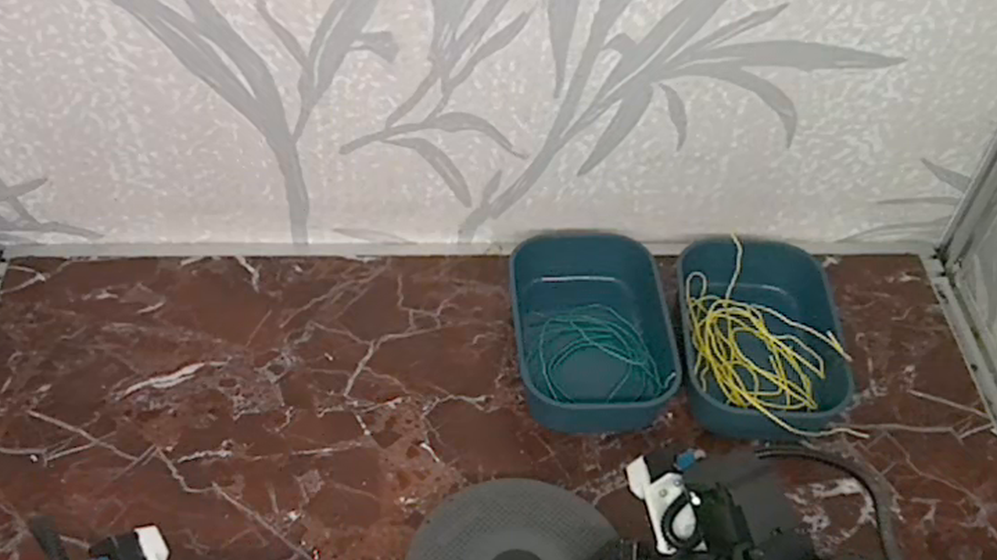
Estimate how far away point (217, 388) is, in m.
1.113
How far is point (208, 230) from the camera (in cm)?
126.0
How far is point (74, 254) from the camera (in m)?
1.248
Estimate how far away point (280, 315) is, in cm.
118.1
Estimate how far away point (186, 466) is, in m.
1.051
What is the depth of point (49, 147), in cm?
116.7
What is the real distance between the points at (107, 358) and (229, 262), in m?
0.189
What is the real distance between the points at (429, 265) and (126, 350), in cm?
36.5
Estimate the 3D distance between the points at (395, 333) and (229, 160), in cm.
27.8
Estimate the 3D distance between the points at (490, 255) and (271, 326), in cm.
28.1
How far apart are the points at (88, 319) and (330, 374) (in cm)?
29.5
